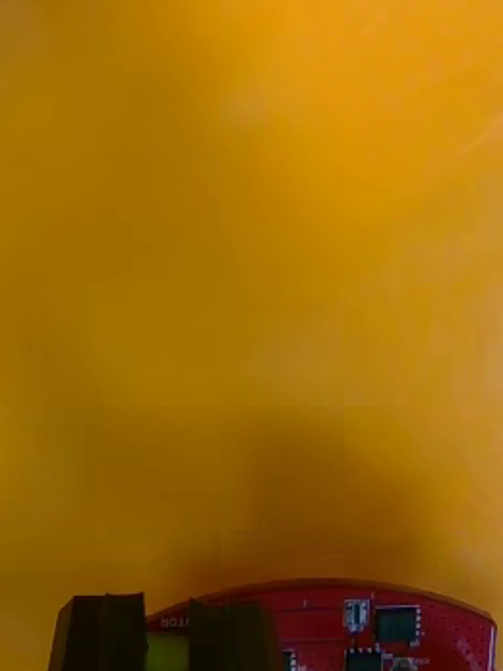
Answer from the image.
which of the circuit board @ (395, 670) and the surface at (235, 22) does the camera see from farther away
the circuit board @ (395, 670)

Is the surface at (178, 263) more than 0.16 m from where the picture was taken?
no

